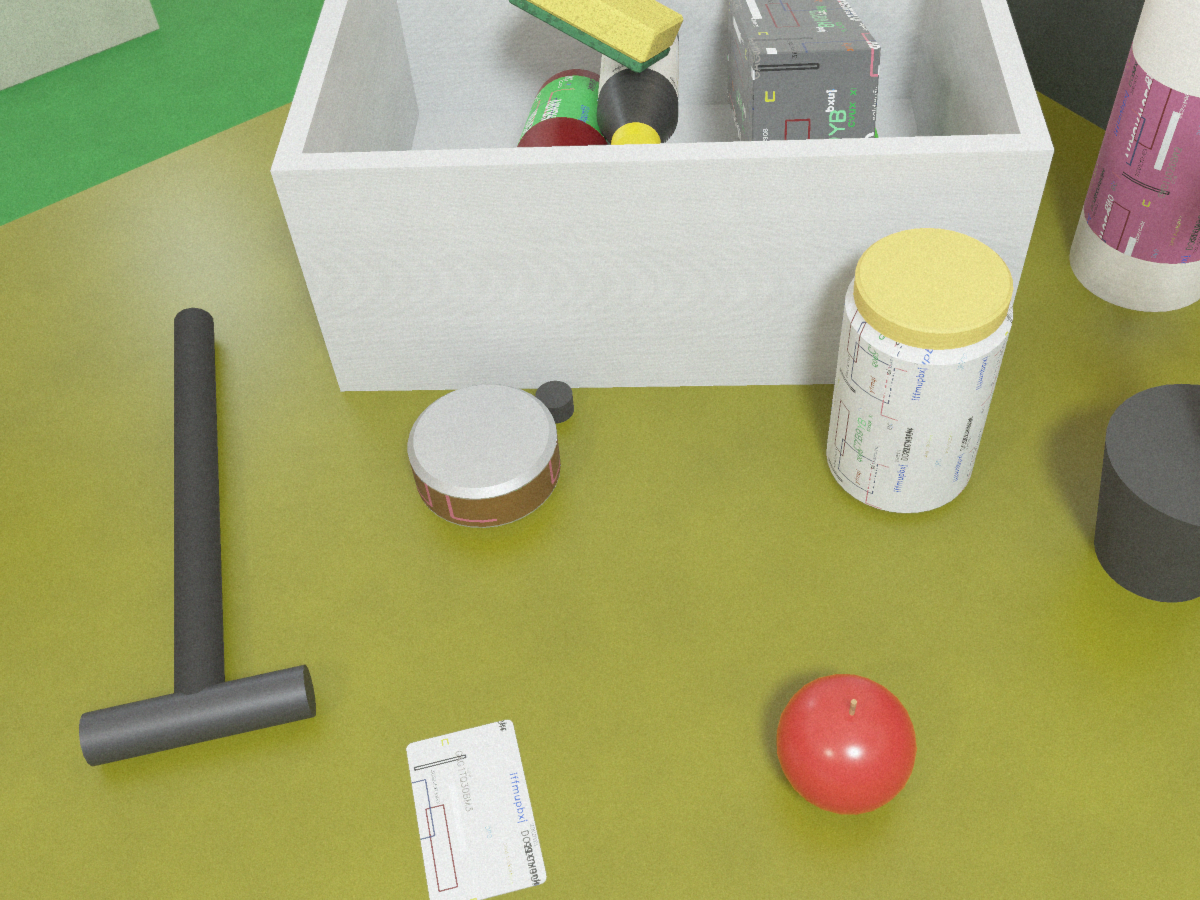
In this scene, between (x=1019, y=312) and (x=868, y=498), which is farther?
(x=1019, y=312)

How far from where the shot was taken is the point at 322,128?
2.306 feet

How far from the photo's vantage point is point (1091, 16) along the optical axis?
1.030m

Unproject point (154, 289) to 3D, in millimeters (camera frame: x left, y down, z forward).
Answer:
(304, -109, 857)

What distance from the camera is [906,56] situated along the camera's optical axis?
0.914m

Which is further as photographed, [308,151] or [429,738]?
[308,151]

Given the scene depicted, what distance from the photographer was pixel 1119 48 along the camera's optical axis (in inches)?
40.26

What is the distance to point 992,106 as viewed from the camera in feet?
2.283

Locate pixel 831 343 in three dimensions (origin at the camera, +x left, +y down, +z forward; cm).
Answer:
(-13.6, -6.3, 73.9)

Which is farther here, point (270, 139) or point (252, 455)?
point (270, 139)

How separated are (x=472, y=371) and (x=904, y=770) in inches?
13.93

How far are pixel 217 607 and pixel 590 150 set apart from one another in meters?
0.310

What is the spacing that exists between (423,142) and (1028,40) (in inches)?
21.44

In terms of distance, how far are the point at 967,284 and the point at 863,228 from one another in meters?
0.083

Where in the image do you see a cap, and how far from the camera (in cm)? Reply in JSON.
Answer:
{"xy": [557, 399], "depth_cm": 75.1}

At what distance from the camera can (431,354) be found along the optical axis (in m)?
0.757

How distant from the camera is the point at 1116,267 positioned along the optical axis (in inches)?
30.57

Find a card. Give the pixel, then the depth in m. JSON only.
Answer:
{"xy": [474, 814], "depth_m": 0.601}

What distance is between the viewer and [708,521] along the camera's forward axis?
70.5 cm
